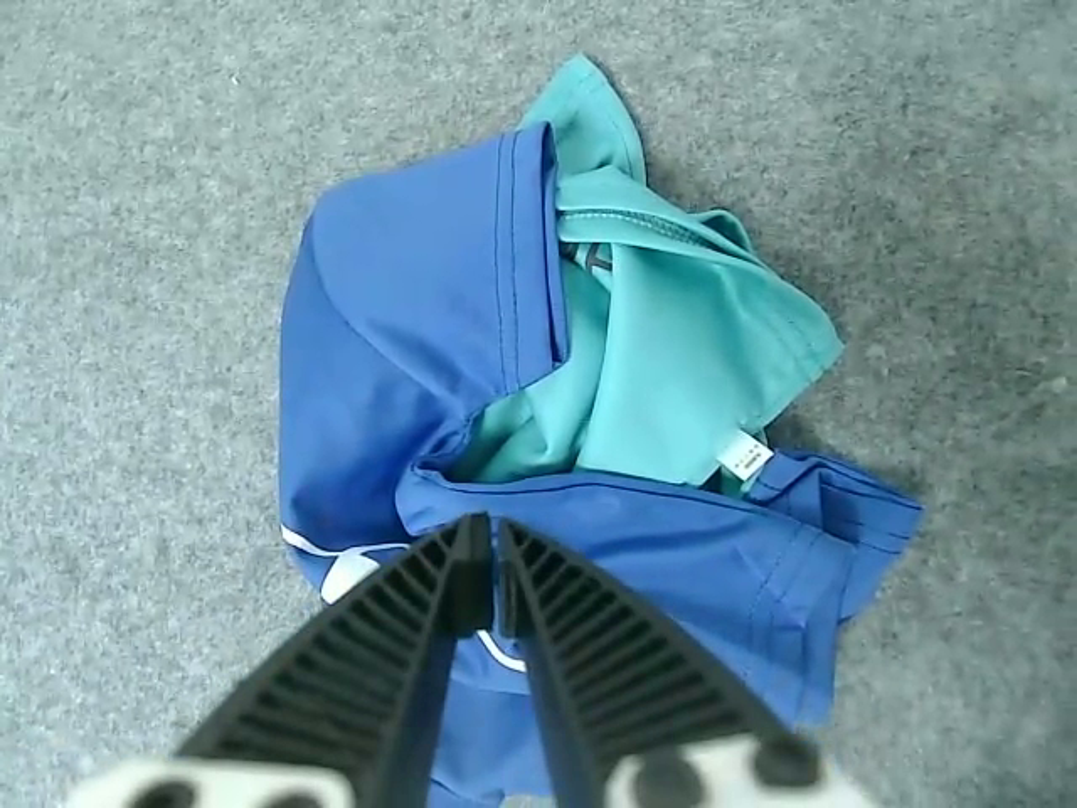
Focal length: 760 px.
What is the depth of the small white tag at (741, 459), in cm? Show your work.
Real size ~ 1.4 cm
Endpoints: (732, 473), (756, 441)
Size in the image = sqrt((756 - 732)**2 + (473 - 441)**2) = 40 px
Distance from the camera = focal length * real size / size in the image = 760 * 1.4 / 40 = 26.6 cm
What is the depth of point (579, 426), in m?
0.265
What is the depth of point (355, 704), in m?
0.089
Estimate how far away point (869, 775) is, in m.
0.267
